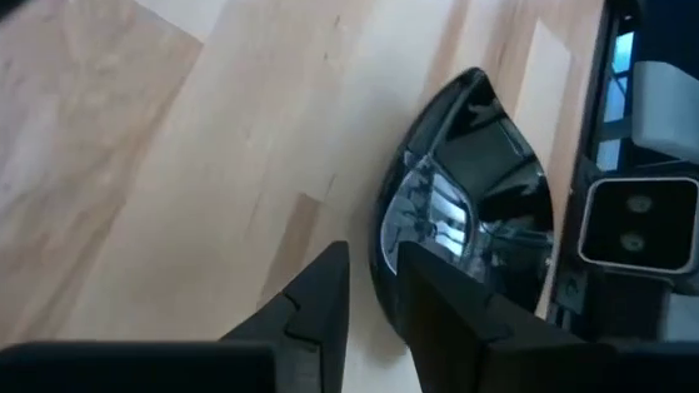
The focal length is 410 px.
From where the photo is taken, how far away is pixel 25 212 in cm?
8.8

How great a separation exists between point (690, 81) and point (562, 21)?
0.408 m

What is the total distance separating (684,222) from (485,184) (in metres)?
0.091

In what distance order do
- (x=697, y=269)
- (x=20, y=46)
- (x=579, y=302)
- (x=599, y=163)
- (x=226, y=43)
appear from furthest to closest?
(x=599, y=163)
(x=579, y=302)
(x=697, y=269)
(x=226, y=43)
(x=20, y=46)

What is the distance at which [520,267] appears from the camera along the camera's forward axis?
152 millimetres

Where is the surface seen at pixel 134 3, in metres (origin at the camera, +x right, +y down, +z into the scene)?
(-0.056, -0.050, 0.102)

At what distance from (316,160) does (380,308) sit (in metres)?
0.056

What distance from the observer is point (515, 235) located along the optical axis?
15.2 cm

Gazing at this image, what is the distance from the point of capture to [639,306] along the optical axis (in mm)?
173

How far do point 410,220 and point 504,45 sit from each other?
0.107 m

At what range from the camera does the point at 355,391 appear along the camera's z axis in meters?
0.136

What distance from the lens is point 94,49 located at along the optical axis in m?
0.097

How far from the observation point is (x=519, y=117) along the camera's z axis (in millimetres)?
193

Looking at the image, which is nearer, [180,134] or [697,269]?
[180,134]

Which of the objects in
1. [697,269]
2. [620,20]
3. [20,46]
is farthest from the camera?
[620,20]

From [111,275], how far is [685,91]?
0.618 m

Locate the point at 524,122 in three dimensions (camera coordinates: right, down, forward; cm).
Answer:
(8.4, -3.6, 19.5)

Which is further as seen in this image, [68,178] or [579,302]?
[579,302]

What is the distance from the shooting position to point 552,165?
20.6cm

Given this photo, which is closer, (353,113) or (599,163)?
(353,113)

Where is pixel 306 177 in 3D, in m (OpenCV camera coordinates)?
(-0.014, -0.006, 0.128)

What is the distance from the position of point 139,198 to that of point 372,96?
0.083m

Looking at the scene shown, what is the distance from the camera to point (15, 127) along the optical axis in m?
0.088
